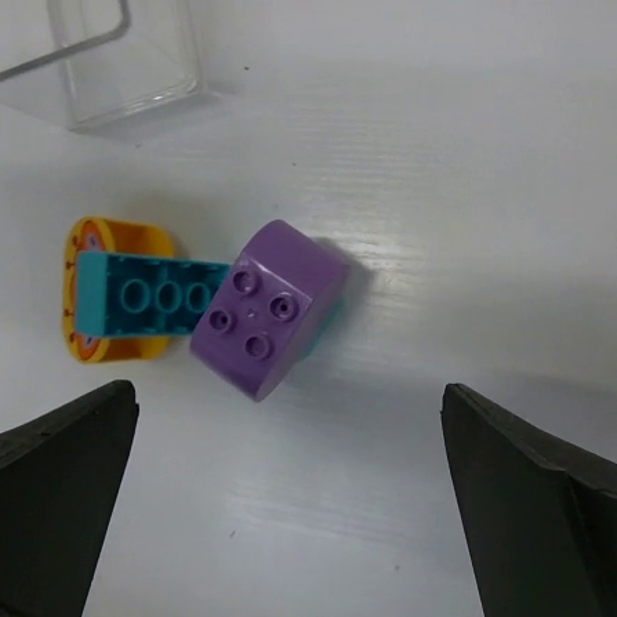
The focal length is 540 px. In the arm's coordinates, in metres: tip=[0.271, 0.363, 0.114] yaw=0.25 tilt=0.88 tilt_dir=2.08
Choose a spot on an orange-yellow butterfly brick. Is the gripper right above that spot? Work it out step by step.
Orange-yellow butterfly brick: at (137, 239)
Where the gripper would land: (358, 365)
Error right in the image ≈ -0.093 m
Error up in the image ≈ 0.055 m
Image right, in the arm's axes = (cos(yaw), sin(yaw)) = (cos(0.25), sin(0.25)) = (0.969, 0.247)
Image up, in the arm's axes = (-sin(yaw), cos(yaw)) = (-0.247, 0.969)
Move = error right × image right + error up × image up = -0.093 × (0.969, 0.247) + 0.055 × (-0.247, 0.969) = (-0.104, 0.030) m
New position = tip + move = (0.271, 0.363) + (-0.104, 0.030) = (0.167, 0.393) m
Length of the move = √((-0.104)² + 0.030²) = 0.108 m
Lined up (within 0.02 m)? 0.108 ≥ 0.02, so no
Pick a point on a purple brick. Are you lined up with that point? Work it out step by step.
Purple brick: at (268, 307)
Where the gripper would land: (358, 365)
Error right in the image ≈ -0.017 m
Error up in the image ≈ 0.025 m
Image right, in the arm's axes = (cos(yaw), sin(yaw)) = (cos(0.25), sin(0.25)) = (0.969, 0.247)
Image up, in the arm's axes = (-sin(yaw), cos(yaw)) = (-0.247, 0.969)
Move = error right × image right + error up × image up = -0.017 × (0.969, 0.247) + 0.025 × (-0.247, 0.969) = (-0.023, 0.020) m
New position = tip + move = (0.271, 0.363) + (-0.023, 0.020) = (0.248, 0.383) m
Length of the move = √((-0.023)² + 0.020²) = 0.030 m
Lined up (within 0.02 m)? 0.030 ≥ 0.02, so no
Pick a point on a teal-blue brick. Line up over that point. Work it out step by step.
Teal-blue brick: at (144, 297)
Where the gripper would land: (358, 365)
Error right in the image ≈ -0.074 m
Error up in the image ≈ 0.029 m
Image right, in the arm's axes = (cos(yaw), sin(yaw)) = (cos(0.25), sin(0.25)) = (0.969, 0.247)
Image up, in the arm's axes = (-sin(yaw), cos(yaw)) = (-0.247, 0.969)
Move = error right × image right + error up × image up = -0.074 × (0.969, 0.247) + 0.029 × (-0.247, 0.969) = (-0.079, 0.010) m
New position = tip + move = (0.271, 0.363) + (-0.079, 0.010) = (0.192, 0.373) m
Length of the move = √((-0.079)² + 0.010²) = 0.080 m
Already lined up (within 0.02 m)? 0.080 ≥ 0.02, so no
